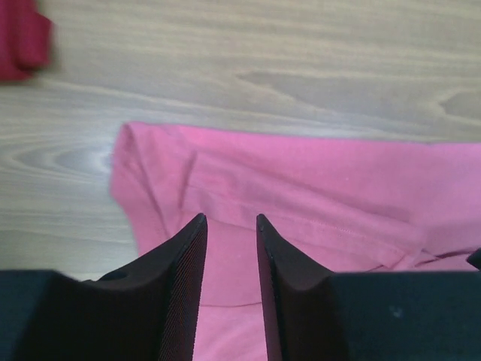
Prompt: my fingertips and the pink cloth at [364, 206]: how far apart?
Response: Close to 6.2in.

